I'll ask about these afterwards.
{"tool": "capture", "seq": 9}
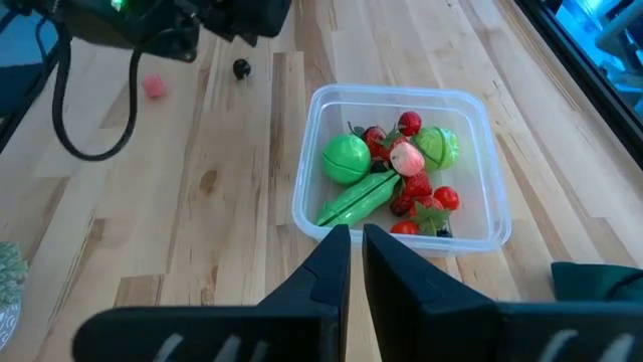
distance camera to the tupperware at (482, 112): 351 mm
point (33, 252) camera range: 341 mm
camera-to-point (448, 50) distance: 533 mm
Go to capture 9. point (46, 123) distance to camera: 450 mm
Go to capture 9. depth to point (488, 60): 518 mm
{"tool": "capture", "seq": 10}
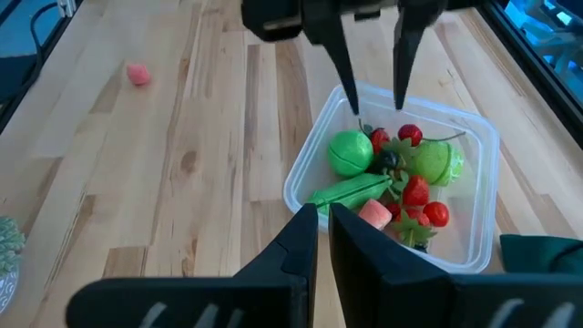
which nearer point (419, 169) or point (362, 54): Point (419, 169)
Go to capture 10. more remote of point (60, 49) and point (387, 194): Point (60, 49)
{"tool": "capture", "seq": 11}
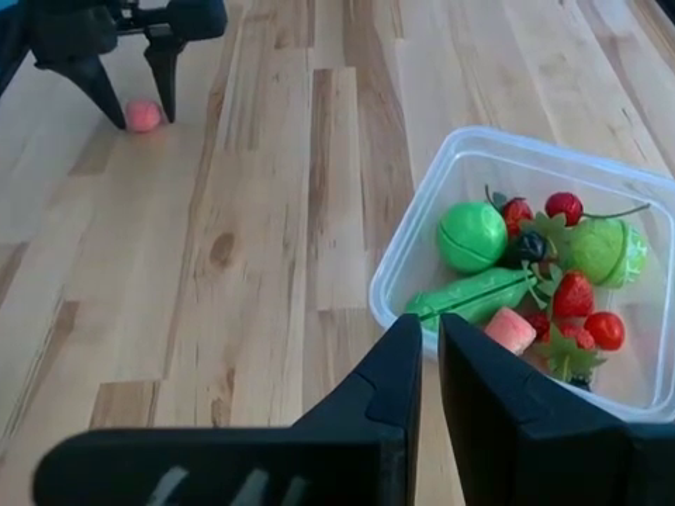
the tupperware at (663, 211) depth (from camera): 306 mm
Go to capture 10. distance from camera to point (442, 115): 333 mm
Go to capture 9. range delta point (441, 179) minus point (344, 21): -206 mm
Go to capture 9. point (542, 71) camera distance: 502 mm
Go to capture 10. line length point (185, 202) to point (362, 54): 382 mm
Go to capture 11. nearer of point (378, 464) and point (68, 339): Point (378, 464)
